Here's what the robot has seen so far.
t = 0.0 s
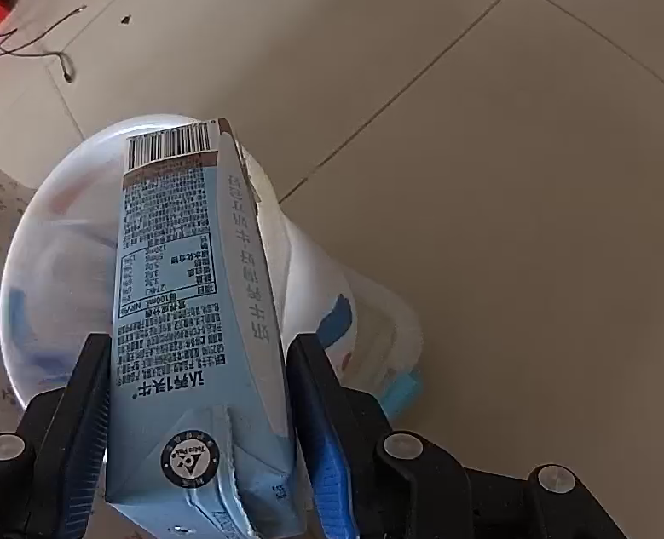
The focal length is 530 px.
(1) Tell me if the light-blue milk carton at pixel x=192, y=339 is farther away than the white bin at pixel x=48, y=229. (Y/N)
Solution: N
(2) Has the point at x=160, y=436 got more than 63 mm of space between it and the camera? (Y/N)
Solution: Y
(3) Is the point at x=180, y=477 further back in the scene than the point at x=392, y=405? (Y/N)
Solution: N
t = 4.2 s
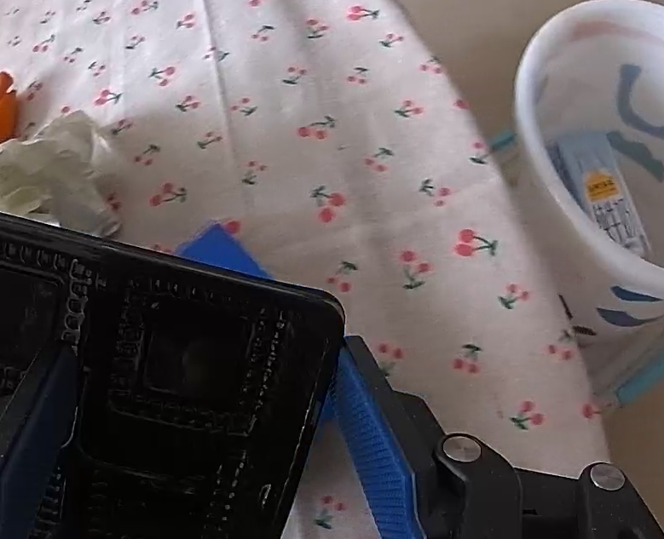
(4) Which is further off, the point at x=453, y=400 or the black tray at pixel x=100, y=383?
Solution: the point at x=453, y=400
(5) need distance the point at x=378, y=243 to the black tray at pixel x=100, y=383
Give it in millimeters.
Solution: 137 mm
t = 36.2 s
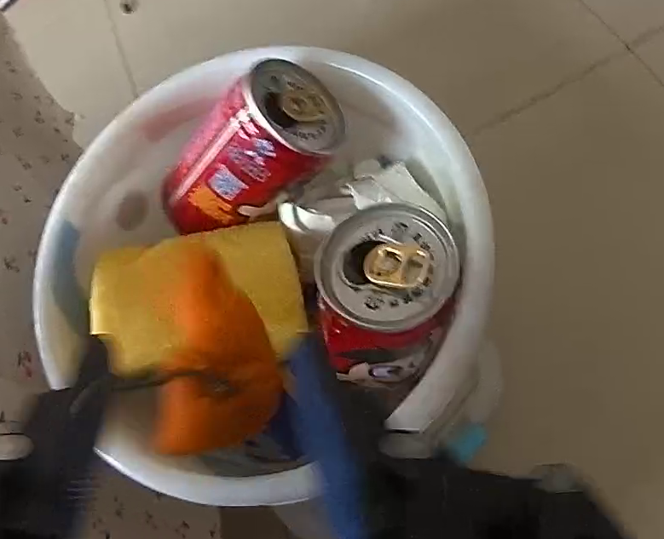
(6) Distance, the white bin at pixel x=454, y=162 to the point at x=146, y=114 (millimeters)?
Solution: 139 mm
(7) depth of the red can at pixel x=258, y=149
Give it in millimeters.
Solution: 193 mm
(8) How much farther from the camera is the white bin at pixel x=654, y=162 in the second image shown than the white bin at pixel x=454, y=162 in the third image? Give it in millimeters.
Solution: 185 mm
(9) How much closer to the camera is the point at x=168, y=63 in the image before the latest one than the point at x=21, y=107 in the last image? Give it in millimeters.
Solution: 74 mm
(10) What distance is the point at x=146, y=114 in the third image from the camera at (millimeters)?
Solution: 223 mm
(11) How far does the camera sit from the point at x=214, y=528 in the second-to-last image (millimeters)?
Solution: 120 mm
